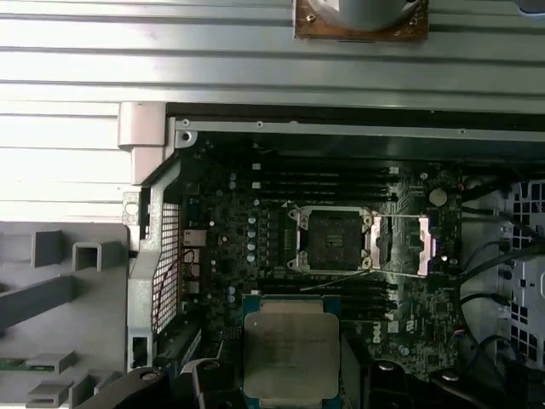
The Euclidean distance from the cpu at 291,345 to point 527,49 measures 0.47 metres.
Measured in 3D, the distance from point 347,292 to point 360,279 is 0.02 metres.
The cpu at 291,345 lies at roughly 0.15 metres from the camera.
Depth comparison of point 352,140 and point 50,395: the farther is point 50,395.
distance from point 50,395 to point 57,191 is roughly 0.23 metres
The distance between the lens and point 527,49 is 0.40 metres.
The range from the camera to point 360,279 is 0.37 metres.
